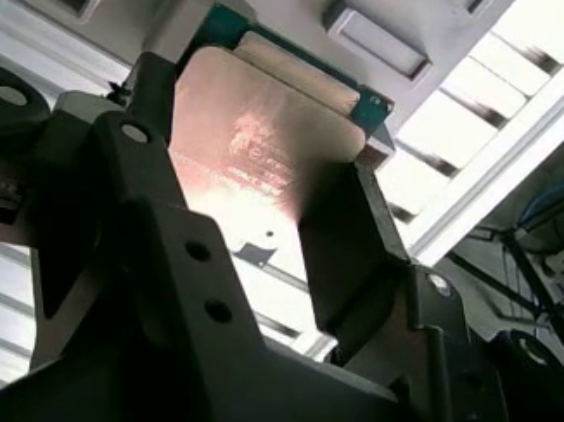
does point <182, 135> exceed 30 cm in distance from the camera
No.
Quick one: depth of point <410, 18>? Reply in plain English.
Roughly 35.5 cm.
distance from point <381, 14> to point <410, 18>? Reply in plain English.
About 1.5 cm.
